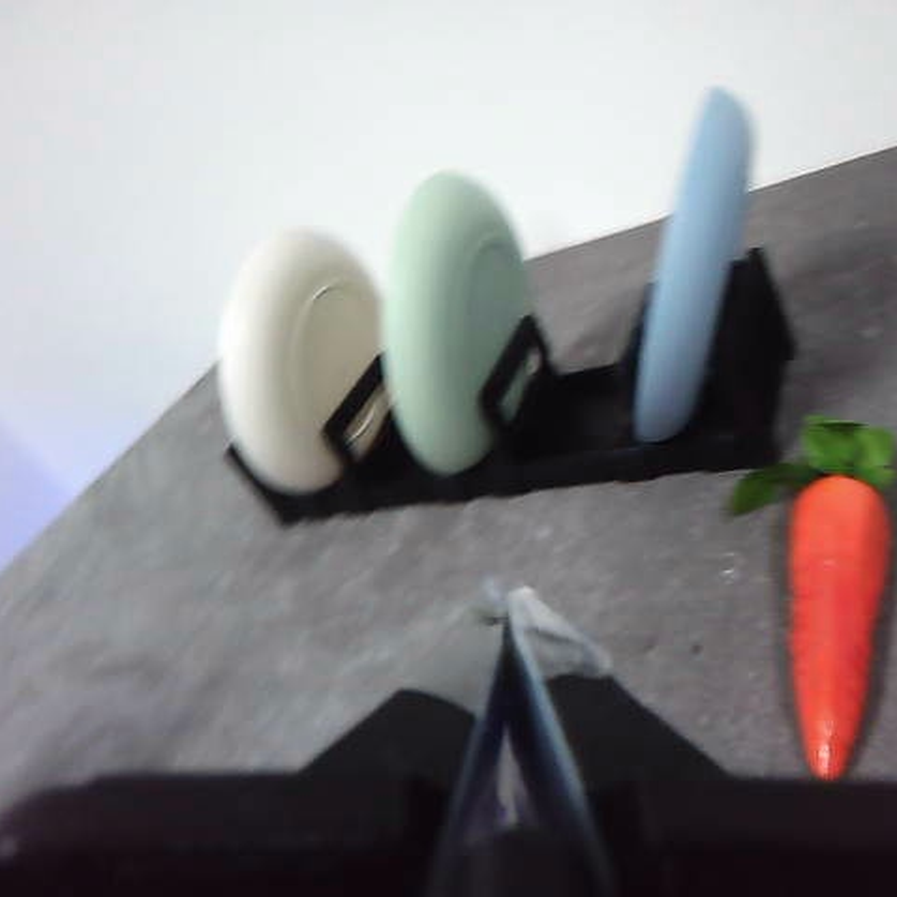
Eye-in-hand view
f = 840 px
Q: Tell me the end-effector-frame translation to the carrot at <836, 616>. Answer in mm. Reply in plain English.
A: I can touch the carrot at <836, 616> with my fingertips by moving 135mm right, 118mm down and 183mm forward.
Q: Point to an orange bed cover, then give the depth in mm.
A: I can't find the orange bed cover in this picture.
